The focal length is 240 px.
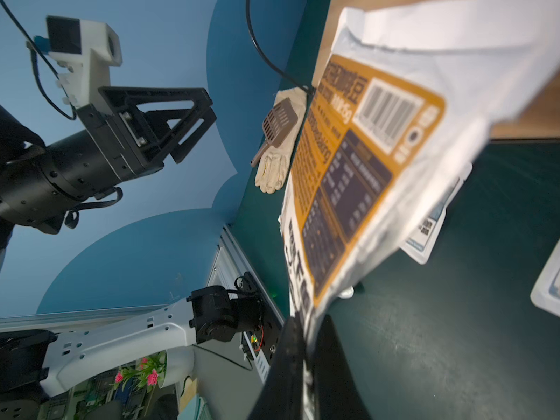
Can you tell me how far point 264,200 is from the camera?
2.025ft

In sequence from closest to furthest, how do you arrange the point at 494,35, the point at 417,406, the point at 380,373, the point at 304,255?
1. the point at 494,35
2. the point at 304,255
3. the point at 417,406
4. the point at 380,373

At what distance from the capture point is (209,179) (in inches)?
27.85

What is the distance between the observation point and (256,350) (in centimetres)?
52.6

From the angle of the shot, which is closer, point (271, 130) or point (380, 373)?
point (380, 373)

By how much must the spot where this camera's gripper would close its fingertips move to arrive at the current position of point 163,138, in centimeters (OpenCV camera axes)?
(-11.1, -10.5, 11.2)

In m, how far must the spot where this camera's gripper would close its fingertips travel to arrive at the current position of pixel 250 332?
0.513

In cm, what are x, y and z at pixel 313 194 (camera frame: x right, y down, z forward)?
(1.5, -0.7, 10.0)

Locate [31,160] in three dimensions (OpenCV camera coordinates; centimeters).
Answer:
(-21.7, -4.0, 22.2)

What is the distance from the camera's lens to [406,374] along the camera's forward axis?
0.279m

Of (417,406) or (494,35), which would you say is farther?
(417,406)

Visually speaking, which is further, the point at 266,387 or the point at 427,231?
the point at 427,231

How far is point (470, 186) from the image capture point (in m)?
0.248

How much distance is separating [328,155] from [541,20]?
63 millimetres

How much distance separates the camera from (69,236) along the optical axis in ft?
2.045

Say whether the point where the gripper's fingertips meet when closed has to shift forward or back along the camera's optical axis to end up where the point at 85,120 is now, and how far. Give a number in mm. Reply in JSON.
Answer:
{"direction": "forward", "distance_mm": 105}

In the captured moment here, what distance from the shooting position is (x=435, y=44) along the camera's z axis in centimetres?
5.6

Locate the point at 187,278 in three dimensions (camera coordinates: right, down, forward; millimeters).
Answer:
(-303, 209, 813)

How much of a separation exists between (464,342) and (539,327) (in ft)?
0.210

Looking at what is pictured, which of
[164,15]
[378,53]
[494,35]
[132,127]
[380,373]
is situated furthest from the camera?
[164,15]

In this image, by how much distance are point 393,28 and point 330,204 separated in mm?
57

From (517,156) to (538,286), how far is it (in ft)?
0.386

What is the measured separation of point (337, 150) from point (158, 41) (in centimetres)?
62.8

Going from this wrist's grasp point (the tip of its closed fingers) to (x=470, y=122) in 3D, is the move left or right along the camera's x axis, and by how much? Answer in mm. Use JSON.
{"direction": "right", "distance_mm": 26}

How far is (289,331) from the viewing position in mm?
84

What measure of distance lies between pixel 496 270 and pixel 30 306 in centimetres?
96.8

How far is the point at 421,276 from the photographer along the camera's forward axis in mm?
277
